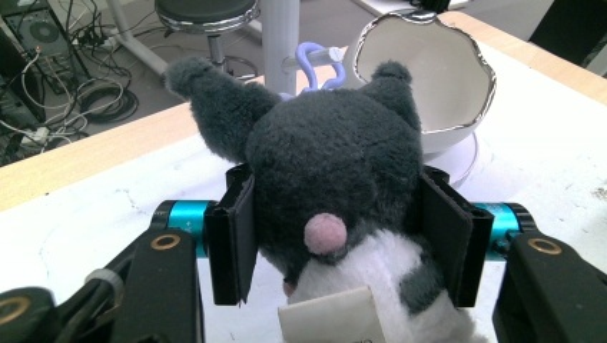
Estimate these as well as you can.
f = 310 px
the spot at x=120, y=127 depth (from camera) = 35.2cm
the spot at x=156, y=95 depth beyond the spot at x=394, y=150 = 130.2cm
the spot at x=251, y=306 range from camera = 22.1cm
distance from camera to the spot at x=470, y=169 = 29.8cm
sensor-to-spot at x=577, y=206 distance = 29.2cm
